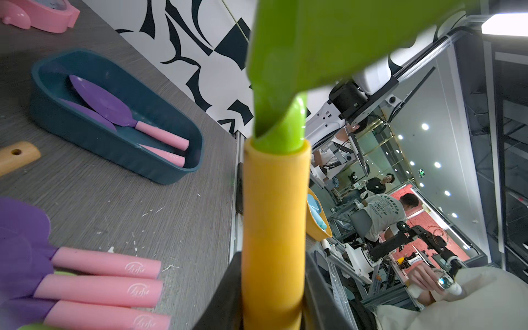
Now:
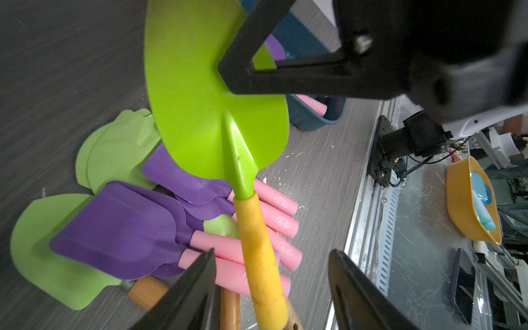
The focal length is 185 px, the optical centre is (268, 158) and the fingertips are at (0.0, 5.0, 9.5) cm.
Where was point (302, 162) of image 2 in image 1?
[165, 217]
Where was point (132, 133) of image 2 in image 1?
out of view
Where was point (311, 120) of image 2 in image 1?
[169, 171]
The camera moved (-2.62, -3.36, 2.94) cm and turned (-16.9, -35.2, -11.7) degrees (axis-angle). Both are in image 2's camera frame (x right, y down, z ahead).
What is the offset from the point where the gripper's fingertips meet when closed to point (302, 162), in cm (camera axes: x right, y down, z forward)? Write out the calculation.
Same point in image 1: (165, 217)
Lens distortion: small
Without the rotation = (165, 217) rotated by (16.9, 35.2, 11.7) degrees = (286, 148)
Disparity in x = 286 − 302 = -16 px
Pixels from centre = 286 − 268 = 18 px
Depth = (focal length × move right − pixels from centre × move ahead) ÷ disparity = (185 × (-2.62) − 18 × 2.94) ÷ (-16) = (-484.7 − 52.92) ÷ (-16) = -537.62 ÷ (-16) = 33.6 cm
Right of the camera = (x − centre x) × depth ÷ focal length = (302 − 268) × 33.6 ÷ 185 = 6.2 cm
Down from the camera = (y − centre y) × depth ÷ focal length = (162 − 158) × 33.6 ÷ 185 = 0.7 cm
Offset = (right, down, depth) − fingertips = (6.2, 0.7, 33.6) − (0.0, 5.0, 9.5) = (6.2, -4.3, 24.1) cm
Between the fingers? no
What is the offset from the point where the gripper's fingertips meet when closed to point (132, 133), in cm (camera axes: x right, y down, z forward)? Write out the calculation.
Same point in image 1: out of view, so can't triangulate
Estimated depth ≈ 20.9 cm
Right of the camera = (x − centre x) × depth ÷ focal length = (132 − 268) × 20.9 ÷ 185 = -15.4 cm
Down from the camera = (y − centre y) × depth ÷ focal length = (133 − 158) × 20.9 ÷ 185 = -2.8 cm
Offset = (right, down, depth) − fingertips = (-15.4, -2.8, 20.9) − (0.0, 5.0, 9.5) = (-15.4, -7.8, 11.4) cm
Between the fingers? no
